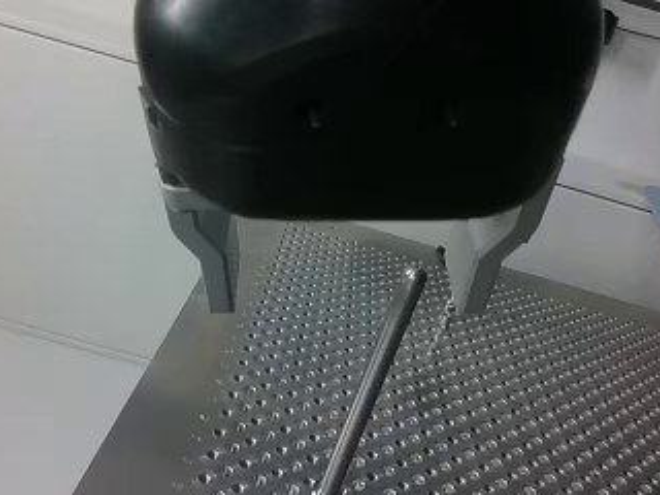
Input: How far away from the viewer does the point at (180, 277) sit? (in m) A rough figure will do.
Output: The camera is 1.4 m from the point at (180, 277).
Input: What depth does the camera see the point at (67, 205) at? (in m) A rough figure will do.
Output: The camera is 1.3 m from the point at (67, 205).
Input: Estimate the real-world distance between the point at (67, 205) and the point at (180, 277). (in m) A rough figure will do.
Output: Roughly 0.3 m in a straight line.
